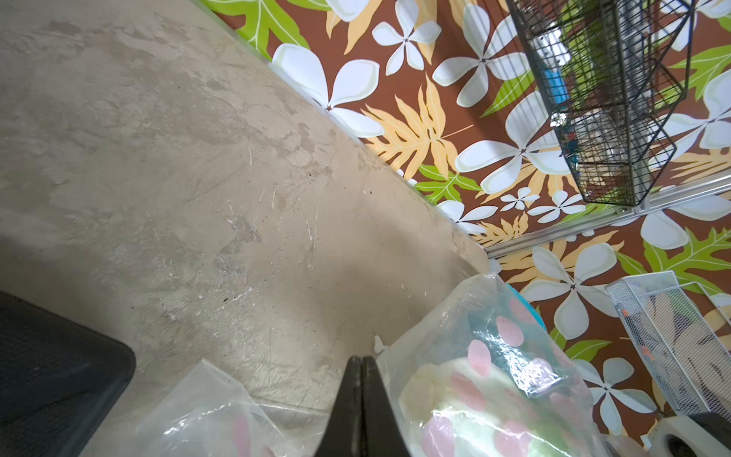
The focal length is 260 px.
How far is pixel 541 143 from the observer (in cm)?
53.4

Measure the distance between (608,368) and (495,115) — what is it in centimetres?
62.9

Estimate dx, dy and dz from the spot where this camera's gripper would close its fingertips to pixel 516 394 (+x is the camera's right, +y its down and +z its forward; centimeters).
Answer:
(12.0, 7.4, 10.6)

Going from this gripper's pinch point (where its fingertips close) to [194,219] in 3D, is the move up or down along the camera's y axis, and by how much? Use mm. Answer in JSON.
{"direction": "up", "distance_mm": 56}

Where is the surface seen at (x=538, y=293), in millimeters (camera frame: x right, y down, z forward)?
(528, 192, 776)

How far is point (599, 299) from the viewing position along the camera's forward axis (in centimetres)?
67.0

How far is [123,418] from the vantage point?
16.4 centimetres

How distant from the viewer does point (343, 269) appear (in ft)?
1.143

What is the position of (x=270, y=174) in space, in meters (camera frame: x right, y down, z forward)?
(-0.114, -0.059, 0.313)

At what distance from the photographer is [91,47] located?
220 mm

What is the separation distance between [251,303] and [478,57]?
45.4 cm

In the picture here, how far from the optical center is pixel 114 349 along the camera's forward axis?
129 mm

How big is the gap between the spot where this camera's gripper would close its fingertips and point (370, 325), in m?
0.267

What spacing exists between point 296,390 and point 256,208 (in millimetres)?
180

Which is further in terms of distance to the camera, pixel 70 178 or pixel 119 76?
pixel 119 76

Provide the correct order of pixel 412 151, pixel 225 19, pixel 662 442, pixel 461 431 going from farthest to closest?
pixel 412 151, pixel 225 19, pixel 662 442, pixel 461 431

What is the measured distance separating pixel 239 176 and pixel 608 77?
0.552 meters

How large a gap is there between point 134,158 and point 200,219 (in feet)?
0.221

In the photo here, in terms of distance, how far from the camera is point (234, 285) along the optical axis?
24.0cm

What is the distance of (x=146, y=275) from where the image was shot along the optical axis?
0.642 feet

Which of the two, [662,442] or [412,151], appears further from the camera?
[412,151]

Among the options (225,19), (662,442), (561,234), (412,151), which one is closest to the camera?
(662,442)

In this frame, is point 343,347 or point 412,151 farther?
point 412,151

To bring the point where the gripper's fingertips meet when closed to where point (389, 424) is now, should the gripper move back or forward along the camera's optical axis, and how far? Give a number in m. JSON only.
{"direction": "back", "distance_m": 0.031}

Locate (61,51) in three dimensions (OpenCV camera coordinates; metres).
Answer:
(-0.241, -0.130, 0.204)

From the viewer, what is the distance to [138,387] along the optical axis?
173 millimetres

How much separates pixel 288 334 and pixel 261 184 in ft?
0.524
